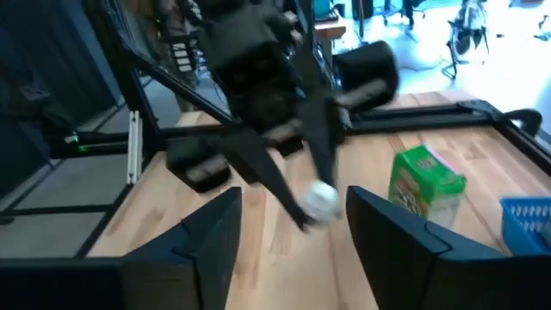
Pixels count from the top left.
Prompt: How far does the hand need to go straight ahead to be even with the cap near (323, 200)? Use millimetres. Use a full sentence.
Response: The forward distance from the fingertips along the tool axis to the cap near (323, 200) is 39 millimetres.

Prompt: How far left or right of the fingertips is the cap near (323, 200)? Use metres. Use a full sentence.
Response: The side-to-side move that centers the gripper on the cap near (323, 200) is 0.016 metres right.

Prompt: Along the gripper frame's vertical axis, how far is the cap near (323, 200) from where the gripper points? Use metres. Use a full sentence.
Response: The TCP, moving up or down in the gripper frame to center on the cap near (323, 200), needs to go 0.022 metres down.

